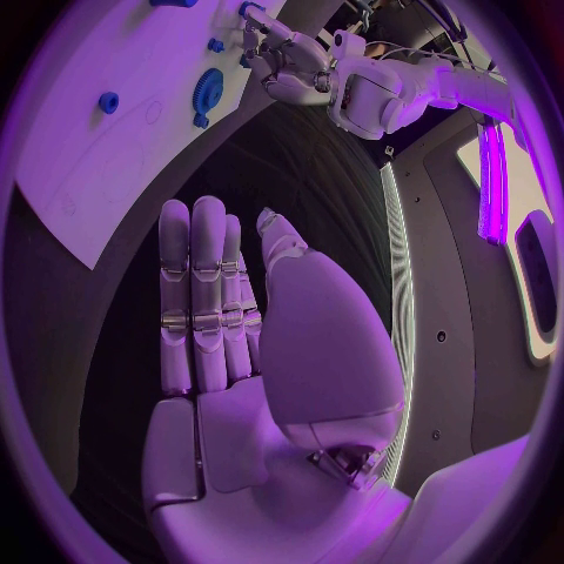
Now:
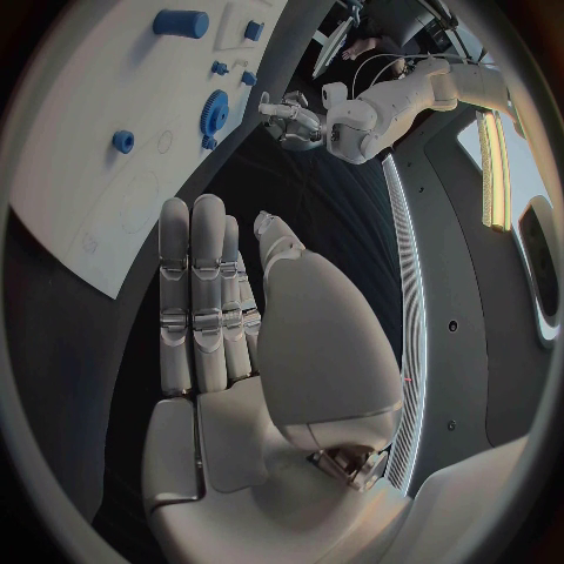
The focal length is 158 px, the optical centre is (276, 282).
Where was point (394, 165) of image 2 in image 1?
[392, 173]
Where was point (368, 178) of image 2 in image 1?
[365, 182]
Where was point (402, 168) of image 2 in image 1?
[400, 177]
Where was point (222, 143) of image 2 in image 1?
[216, 125]
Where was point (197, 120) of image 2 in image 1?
[190, 96]
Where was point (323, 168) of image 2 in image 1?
[321, 167]
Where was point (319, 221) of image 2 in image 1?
[312, 218]
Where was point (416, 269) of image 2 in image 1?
[407, 278]
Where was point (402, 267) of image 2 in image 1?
[393, 274]
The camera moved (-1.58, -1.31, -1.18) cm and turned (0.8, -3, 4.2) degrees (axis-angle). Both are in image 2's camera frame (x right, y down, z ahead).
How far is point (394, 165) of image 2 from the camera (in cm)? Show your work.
Same point in image 1: (392, 173)
Lens distortion: too large to triangulate
Depth by eye ≈ 203.4 cm
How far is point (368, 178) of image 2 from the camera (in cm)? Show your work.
Same point in image 1: (365, 182)
Lens distortion: too large to triangulate
Depth by eye ≈ 152.4 cm
